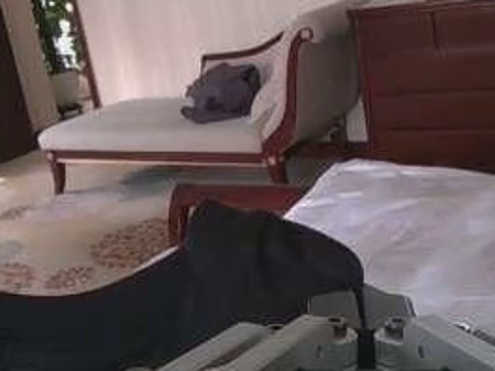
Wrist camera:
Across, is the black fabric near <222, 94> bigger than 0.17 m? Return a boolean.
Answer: true
